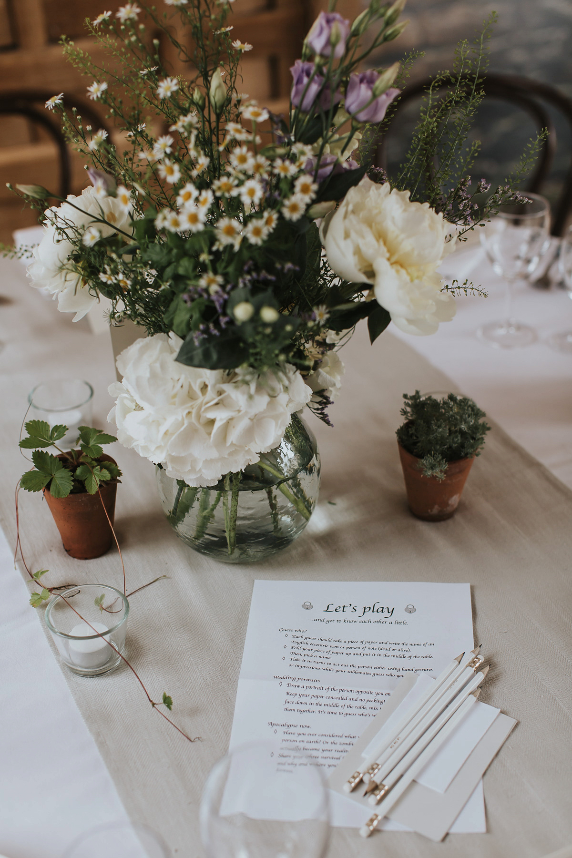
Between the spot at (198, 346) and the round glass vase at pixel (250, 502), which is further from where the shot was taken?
round glass vase at pixel (250, 502)
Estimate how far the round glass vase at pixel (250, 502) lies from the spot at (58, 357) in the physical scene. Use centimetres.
48
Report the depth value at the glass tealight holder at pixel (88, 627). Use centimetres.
91
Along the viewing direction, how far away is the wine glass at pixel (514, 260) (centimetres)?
131
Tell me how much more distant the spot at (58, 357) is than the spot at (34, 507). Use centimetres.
25
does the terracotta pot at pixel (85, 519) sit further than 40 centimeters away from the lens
Yes.
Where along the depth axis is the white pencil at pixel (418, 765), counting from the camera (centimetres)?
82
